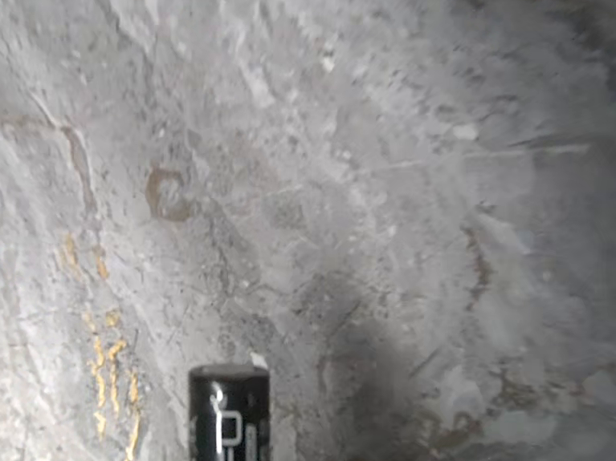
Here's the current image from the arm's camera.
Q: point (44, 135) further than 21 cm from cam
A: No.
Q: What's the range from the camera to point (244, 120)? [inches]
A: Depth: 5.6 in.
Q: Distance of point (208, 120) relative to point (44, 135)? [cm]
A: Best guess: 4.4 cm.
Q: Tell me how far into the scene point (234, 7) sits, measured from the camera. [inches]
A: Roughly 5.8 in from the viewpoint.
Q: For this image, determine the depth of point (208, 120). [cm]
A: 14.2 cm, roughly.
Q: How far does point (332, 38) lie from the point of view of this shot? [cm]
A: Roughly 14.8 cm.
